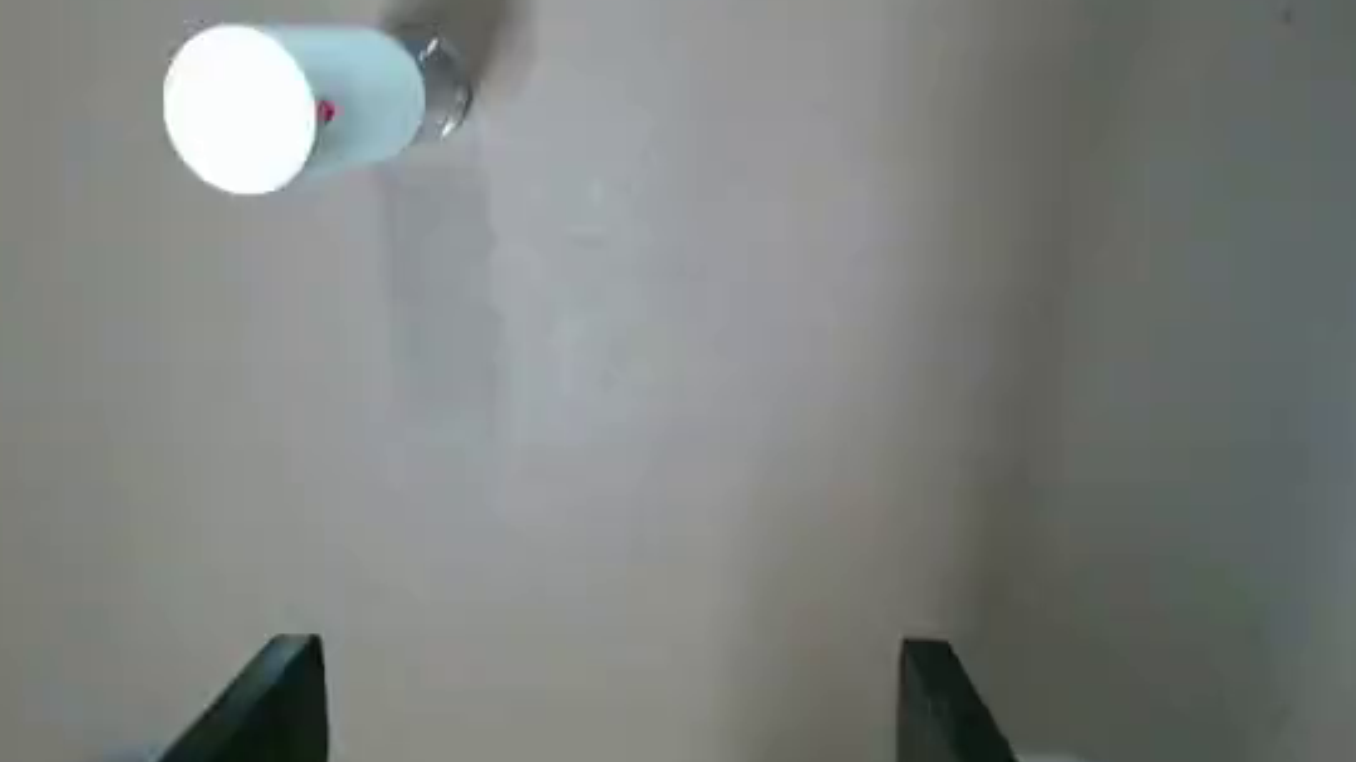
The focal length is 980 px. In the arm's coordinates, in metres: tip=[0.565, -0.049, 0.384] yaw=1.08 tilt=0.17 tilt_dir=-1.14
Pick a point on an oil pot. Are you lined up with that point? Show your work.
Oil pot: pixel (290, 106)
Going straight down, the gripper lands at: (740, 245)
Gap right in the image: about -0.153 m
Gap up in the image: about 0.080 m
Image right, in the arm's axes = (cos(yaw), sin(yaw)) = (cos(1.08), sin(1.08)) = (0.471, 0.882)
Image up, in the arm's axes = (-sin(yaw), cos(yaw)) = (-0.882, 0.471)
Move = gap right * image right + gap up * image up = -0.153 * (0.471, 0.882) + 0.080 * (-0.882, 0.471) = (-0.143, -0.097) m
New position = tip + move = (0.565, -0.049) + (-0.143, -0.097) = (0.422, -0.146) m
Distance to move = sqrt((-0.143)^2 + (-0.097)^2) = 0.173 m
Lined up (within 0.02 m)? 0.173 >= 0.02, so no
